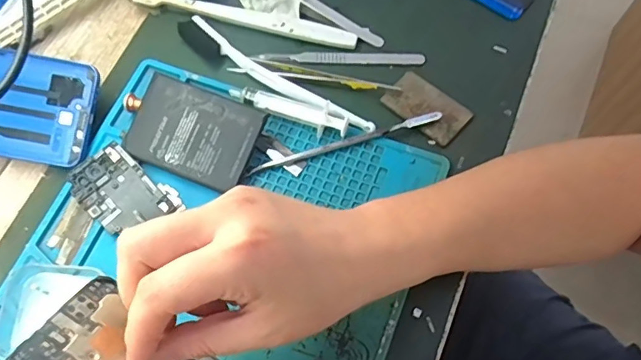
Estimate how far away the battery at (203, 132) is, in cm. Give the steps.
Edges: (136, 110), (250, 156)
Physical size ≈ 8.7 cm
Size in the image = √((250 - 136)² + (156 - 110)²) = 123 px
Focal length ≈ 490 px
Distance from the camera = focal length · physical size / size in the image = 490 · 8.7 / 123 = 34.7 cm
